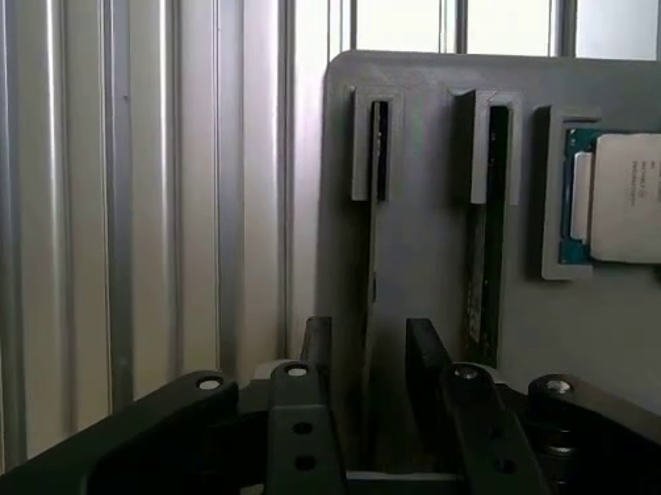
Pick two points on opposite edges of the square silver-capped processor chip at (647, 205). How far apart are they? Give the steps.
Actual span: about 4.2 cm
Opposite edges: (644, 262), (652, 134)
Apparent span = sqrt((652 - 644)^2 + (262 - 134)^2) = 128 px
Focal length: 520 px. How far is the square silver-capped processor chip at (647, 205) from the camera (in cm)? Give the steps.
Depth = focal length * actual span / apparent span = 520 * 4.2 / 128 = 17.1 cm
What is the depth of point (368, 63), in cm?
17.9
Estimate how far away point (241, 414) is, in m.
0.098
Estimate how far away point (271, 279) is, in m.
0.189
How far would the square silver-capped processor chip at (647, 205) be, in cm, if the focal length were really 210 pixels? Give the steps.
Depth = focal length * actual span / apparent span = 210 * 4.2 / 128 = 6.9 cm
